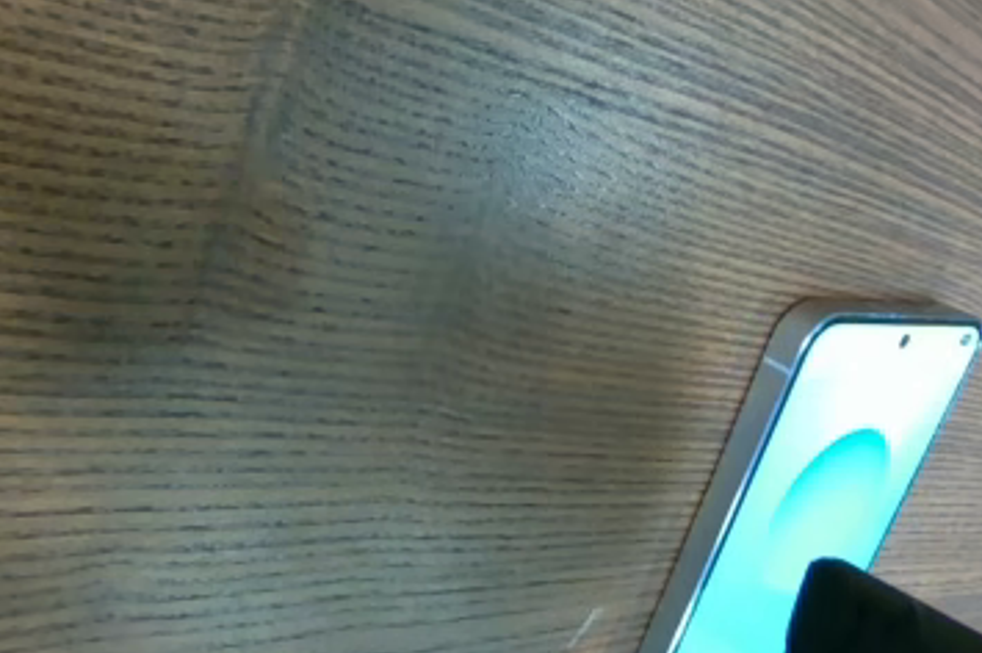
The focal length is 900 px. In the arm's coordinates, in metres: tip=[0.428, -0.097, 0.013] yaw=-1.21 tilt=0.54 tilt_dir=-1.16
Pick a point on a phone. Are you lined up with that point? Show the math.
Phone: at (858, 377)
Going straight down, the gripper lands at: (255, 463)
Gap right in the picture ≈ 0.128 m
Gap up in the picture ≈ -0.021 m (measured in the arm's xy plane; from this camera angle, the point appears above the landing spot)
Picture right, in the arm's axes = (cos(yaw), sin(yaw)) = (cos(-1.21), sin(-1.21)) = (0.353, -0.936)
Picture up, in the arm's axes = (-sin(yaw), cos(yaw)) = (0.936, 0.353)
Move = gap right × picture right + gap up × picture up = 0.128 × (0.353, -0.936) + (-0.021) × (0.936, 0.353) = (0.026, -0.127) m
Goal = tip + move = (0.428, -0.097) + (0.026, -0.127) = (0.454, -0.224) m
Distance to move = √(0.026² + (-0.127)²) = 0.130 m
Lined up (within 0.02 m)? 0.130 ≥ 0.02, so no
